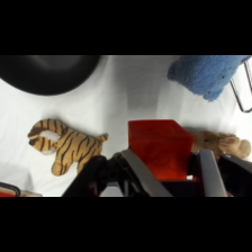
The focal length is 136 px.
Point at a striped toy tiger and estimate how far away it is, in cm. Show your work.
Pixel: (63, 144)
Endpoints: (56, 175), (70, 128)
Span in the image = √((70 - 56)² + (175 - 128)²) = 49 px
True span ≈ 8.6 cm
Distance = focal length × true span / span in the image = 136 × 8.6 / 49 = 23.9 cm
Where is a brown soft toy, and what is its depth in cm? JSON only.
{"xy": [222, 143], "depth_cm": 25.1}
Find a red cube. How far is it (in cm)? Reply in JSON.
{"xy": [159, 148], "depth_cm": 12.0}
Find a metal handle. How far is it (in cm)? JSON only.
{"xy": [236, 96], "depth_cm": 23.2}
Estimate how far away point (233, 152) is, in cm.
25.4
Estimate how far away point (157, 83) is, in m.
0.259
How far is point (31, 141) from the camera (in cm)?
23.6
